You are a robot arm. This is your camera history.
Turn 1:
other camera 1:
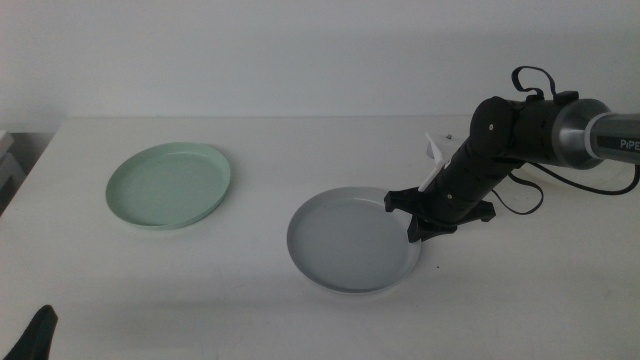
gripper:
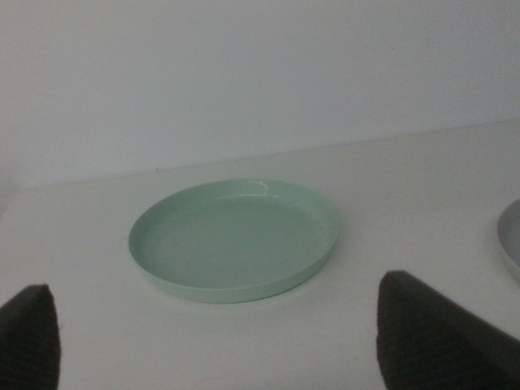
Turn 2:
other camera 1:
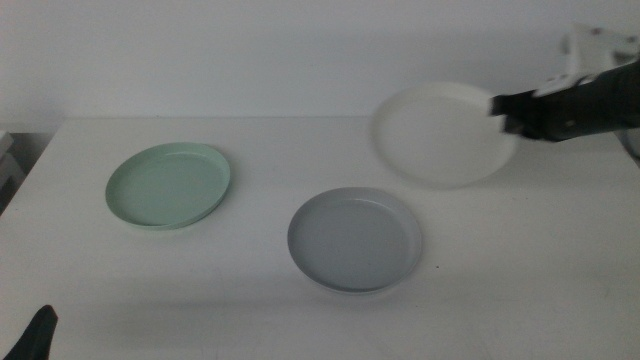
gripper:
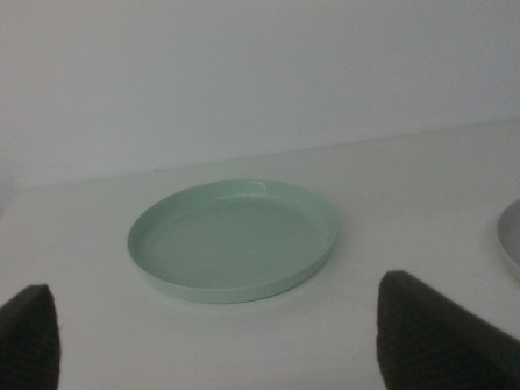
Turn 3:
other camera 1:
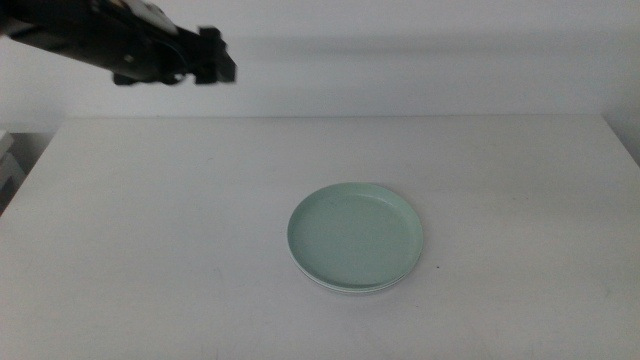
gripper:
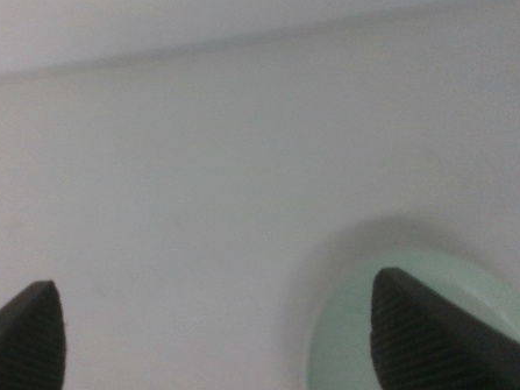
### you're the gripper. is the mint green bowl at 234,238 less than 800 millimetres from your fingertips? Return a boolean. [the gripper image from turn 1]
true

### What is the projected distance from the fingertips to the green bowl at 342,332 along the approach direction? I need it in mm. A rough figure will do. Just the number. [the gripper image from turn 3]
193

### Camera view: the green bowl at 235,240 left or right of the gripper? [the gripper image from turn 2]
right

